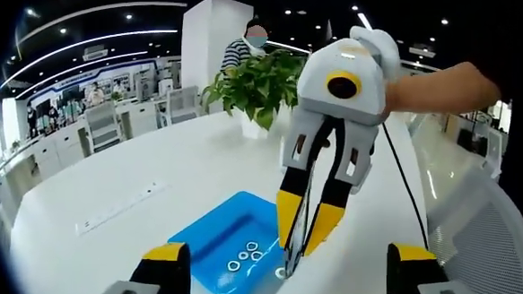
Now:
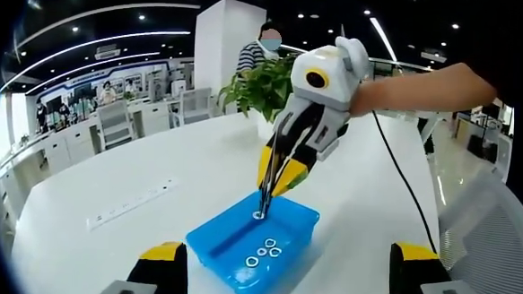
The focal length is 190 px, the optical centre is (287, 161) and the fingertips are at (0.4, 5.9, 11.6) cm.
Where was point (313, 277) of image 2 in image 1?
[296, 280]
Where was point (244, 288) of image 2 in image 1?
out of view
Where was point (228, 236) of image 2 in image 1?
[210, 239]
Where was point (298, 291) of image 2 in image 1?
out of view
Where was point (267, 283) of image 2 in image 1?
[248, 288]
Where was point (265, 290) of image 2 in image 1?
out of view
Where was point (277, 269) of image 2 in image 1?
[258, 273]
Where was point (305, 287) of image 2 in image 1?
[289, 290]
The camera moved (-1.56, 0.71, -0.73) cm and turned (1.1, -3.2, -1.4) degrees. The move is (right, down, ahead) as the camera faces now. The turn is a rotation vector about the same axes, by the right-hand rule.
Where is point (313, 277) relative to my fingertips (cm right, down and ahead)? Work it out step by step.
Same point in image 1: (296, 280)
Lens distortion: too large to triangulate
Depth by eye ≈ 22.8 cm
Right of the camera ≈ 3.7 cm
Down from the camera ≈ 16.3 cm
From the fingertips = (right, down, depth) − fingertips = (3.7, 16.3, 22.8) − (0.4, 5.9, 11.6) = (3.3, 10.4, 11.2) cm
Would closing now pinch that exact spot? no
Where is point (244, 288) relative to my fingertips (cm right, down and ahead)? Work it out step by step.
Same point in image 1: out of view, so can't triangulate
Depth by eye ≈ 16.2 cm
Right of the camera ≈ -4.4 cm
Down from the camera ≈ 13.2 cm
From the fingertips = (right, down, depth) − fingertips = (-4.4, 13.2, 16.2) − (0.4, 5.9, 11.6) = (-4.8, 7.3, 4.6) cm
Would closing now pinch that exact spot? no
